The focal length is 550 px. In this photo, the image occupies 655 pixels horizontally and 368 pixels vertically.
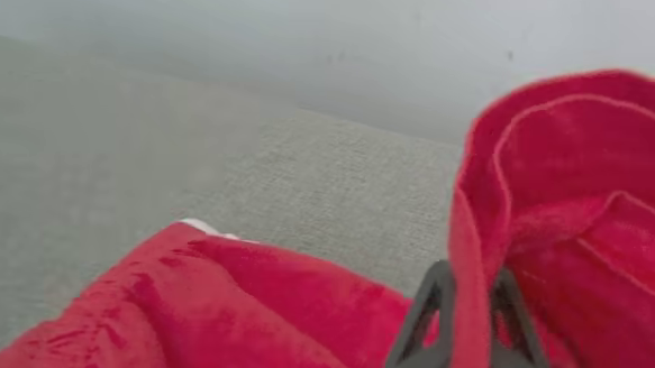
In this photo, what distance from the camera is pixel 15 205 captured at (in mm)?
324

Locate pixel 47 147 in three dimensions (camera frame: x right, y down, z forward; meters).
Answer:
(-0.151, -0.019, 0.358)

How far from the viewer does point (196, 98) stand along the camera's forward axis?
0.37 m

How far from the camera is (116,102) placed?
1.253 ft

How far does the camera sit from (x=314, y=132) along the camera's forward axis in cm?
32.1

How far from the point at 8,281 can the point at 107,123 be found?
0.11 meters

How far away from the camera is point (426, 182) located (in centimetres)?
27.3

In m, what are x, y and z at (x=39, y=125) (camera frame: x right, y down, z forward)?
(-0.163, -0.033, 0.378)

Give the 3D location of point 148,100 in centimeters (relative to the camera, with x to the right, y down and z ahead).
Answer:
(-10.3, -4.9, 37.8)

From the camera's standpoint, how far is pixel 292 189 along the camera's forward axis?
11.34 inches

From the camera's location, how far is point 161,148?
335 millimetres

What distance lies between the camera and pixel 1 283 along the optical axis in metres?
0.28

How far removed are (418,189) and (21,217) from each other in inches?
7.75

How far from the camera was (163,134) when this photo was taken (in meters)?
0.35
